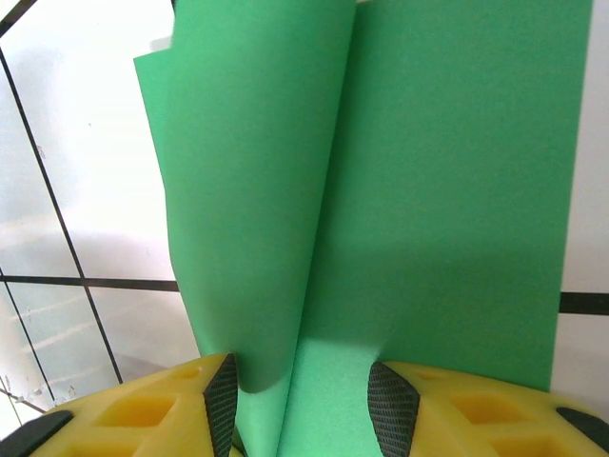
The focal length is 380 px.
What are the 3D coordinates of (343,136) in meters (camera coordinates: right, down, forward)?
(0.007, -0.018, 0.069)

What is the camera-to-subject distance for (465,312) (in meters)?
0.066

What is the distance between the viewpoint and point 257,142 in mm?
71

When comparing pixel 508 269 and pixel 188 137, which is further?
pixel 188 137

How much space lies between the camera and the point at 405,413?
0.074 metres

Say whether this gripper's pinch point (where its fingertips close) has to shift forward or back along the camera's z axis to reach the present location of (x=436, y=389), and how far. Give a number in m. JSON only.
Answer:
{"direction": "back", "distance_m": 0.024}

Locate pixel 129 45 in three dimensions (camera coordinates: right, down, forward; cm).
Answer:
(-4.2, -4.5, 8.9)

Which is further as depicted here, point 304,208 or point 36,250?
point 36,250

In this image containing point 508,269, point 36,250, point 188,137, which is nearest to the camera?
point 508,269

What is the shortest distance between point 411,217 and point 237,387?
6.0 cm

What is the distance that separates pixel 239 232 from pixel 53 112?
0.273ft

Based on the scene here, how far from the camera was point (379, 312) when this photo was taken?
0.246 feet

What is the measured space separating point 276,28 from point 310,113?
1.5 cm

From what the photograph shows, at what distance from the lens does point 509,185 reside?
57 mm

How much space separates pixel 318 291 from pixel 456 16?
0.055 m

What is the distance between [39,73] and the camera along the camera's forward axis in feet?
0.375

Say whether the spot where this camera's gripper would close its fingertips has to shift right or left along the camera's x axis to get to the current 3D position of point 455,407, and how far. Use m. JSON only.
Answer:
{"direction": "right", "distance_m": 0.024}

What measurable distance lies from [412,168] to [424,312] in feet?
0.089

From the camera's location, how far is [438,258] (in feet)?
0.216

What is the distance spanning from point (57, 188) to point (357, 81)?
117mm

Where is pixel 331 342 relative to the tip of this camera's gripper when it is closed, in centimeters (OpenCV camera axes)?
(0.4, -1.0, -1.1)

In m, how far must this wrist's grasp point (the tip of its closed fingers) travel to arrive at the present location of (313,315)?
0.019

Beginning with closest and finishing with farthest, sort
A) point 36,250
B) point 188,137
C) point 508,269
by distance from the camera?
point 508,269 < point 188,137 < point 36,250

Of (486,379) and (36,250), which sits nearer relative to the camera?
(486,379)

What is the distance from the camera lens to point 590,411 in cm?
6.0

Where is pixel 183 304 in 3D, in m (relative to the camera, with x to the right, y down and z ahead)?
(-0.036, 0.021, 0.112)

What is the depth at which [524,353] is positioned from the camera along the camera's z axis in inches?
2.49
